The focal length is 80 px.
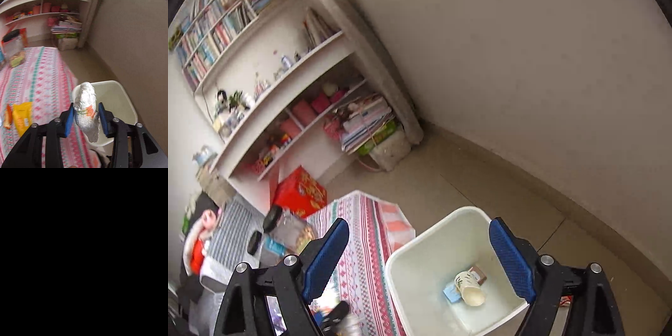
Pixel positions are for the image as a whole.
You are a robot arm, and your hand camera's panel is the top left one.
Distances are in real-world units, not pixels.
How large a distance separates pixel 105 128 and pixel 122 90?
292 millimetres

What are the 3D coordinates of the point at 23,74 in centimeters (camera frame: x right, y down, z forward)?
(-25.6, -3.9, 26.1)

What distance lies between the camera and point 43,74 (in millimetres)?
284

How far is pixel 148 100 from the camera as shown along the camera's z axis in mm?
392

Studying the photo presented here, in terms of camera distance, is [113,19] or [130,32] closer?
[130,32]

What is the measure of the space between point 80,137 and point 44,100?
0.157m

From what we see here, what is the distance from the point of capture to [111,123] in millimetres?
72

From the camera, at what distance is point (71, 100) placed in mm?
250

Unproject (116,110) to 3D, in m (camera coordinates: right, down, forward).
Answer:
(0.161, 0.133, 0.358)

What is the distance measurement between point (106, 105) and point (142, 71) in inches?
12.93

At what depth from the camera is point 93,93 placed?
10.9 cm

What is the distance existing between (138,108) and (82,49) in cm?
88.7

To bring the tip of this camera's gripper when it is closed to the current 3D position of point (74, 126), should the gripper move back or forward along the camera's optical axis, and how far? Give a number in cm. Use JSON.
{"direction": "forward", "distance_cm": 7.2}

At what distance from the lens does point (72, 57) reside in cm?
81.3

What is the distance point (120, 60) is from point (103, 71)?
0.236 metres

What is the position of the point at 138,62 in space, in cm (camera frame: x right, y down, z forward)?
(36.4, -14.4, 42.7)

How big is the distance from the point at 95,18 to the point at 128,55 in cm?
61.2

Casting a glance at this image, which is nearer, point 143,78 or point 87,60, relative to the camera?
point 143,78

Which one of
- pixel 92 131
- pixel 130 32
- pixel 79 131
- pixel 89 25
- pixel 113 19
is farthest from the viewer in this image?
pixel 89 25

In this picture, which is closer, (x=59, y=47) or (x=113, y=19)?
(x=113, y=19)

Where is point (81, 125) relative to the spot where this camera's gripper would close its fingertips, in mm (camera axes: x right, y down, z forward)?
(-8, 19, -32)

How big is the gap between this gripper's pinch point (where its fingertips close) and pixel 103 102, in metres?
0.333

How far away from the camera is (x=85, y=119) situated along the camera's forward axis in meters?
0.097

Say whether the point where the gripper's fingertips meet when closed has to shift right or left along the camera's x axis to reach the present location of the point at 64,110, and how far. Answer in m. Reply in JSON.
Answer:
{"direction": "left", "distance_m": 0.062}

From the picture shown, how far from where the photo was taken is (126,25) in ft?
1.338

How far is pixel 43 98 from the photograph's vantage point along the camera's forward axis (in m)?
0.232

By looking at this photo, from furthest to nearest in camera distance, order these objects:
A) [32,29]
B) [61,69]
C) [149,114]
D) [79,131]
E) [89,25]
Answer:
[32,29] > [89,25] > [149,114] > [61,69] > [79,131]
